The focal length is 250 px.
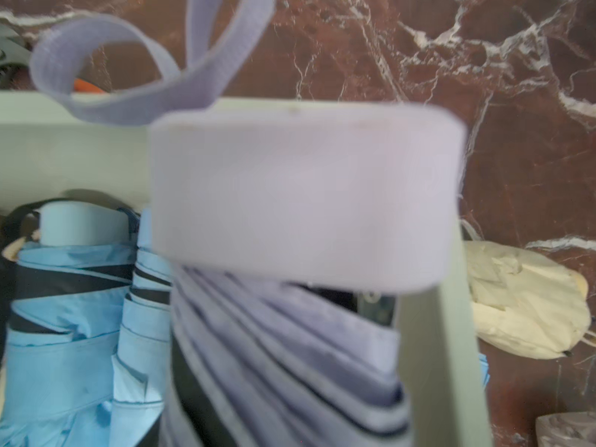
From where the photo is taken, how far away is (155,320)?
0.12 m

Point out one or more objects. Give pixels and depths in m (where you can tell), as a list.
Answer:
- cream pouch (523, 306): 0.197 m
- lilac umbrella (287, 368)

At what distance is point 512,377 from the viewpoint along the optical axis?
249 millimetres

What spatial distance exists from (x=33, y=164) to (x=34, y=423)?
0.11m

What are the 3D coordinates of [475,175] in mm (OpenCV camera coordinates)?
(181, -47, 280)

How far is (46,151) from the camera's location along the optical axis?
3.66 inches

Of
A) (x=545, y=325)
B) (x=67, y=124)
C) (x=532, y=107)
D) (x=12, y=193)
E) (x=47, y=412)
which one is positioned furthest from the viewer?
(x=532, y=107)

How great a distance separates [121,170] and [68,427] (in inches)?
4.56

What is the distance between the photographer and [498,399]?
9.58 inches

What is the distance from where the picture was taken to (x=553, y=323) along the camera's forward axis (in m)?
0.20

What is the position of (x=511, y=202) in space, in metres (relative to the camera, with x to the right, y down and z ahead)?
(0.215, -0.020, 0.281)

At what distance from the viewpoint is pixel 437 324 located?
93 millimetres

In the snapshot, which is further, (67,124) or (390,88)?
(390,88)

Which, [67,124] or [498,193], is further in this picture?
[498,193]

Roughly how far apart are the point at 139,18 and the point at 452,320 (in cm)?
35.3

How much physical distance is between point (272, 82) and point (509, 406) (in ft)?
1.17

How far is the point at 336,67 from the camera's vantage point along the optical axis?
0.27m

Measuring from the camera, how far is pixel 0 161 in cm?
9.7
